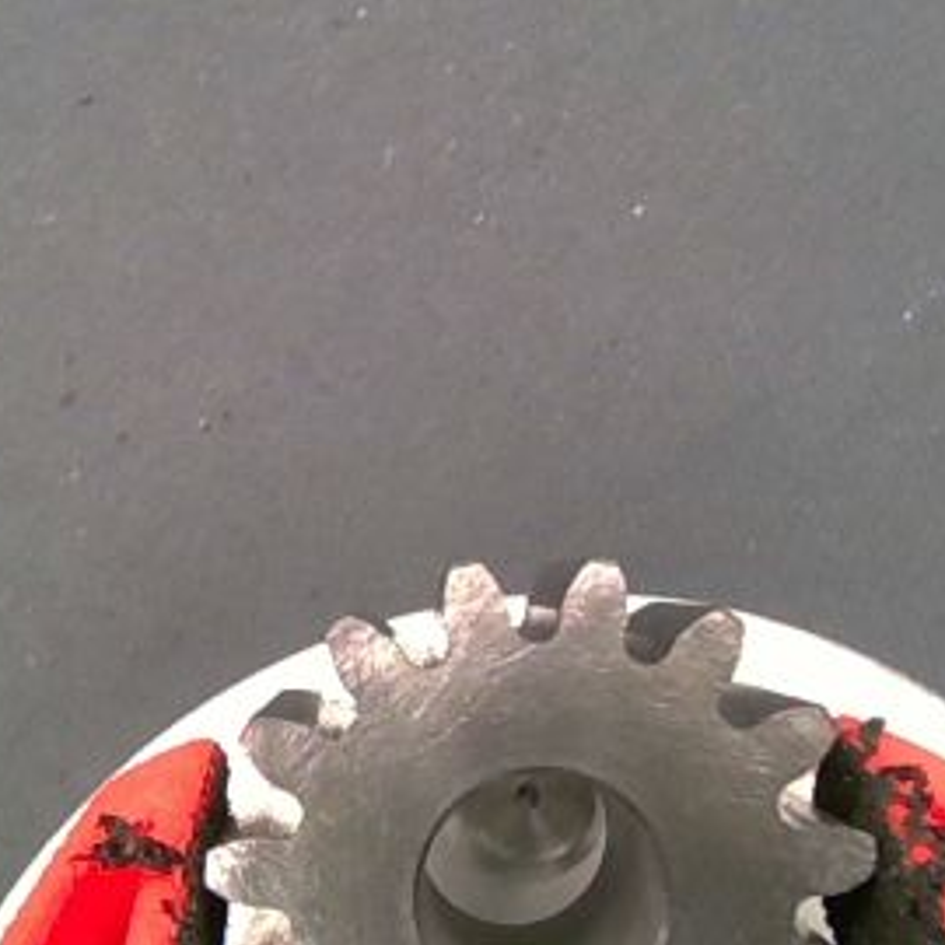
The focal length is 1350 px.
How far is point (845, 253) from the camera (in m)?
0.146
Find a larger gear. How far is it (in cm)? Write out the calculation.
Pixel: (530, 943)
Endpoints: (243, 906), (803, 906)
Apparent size = 803 - 243 = 560 px
Actual size ~ 3.3 cm
Depth = focal length * actual size / apparent size = 1350 * 3.3 / 560 = 8.0 cm
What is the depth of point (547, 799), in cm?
8.7
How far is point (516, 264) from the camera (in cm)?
14.6
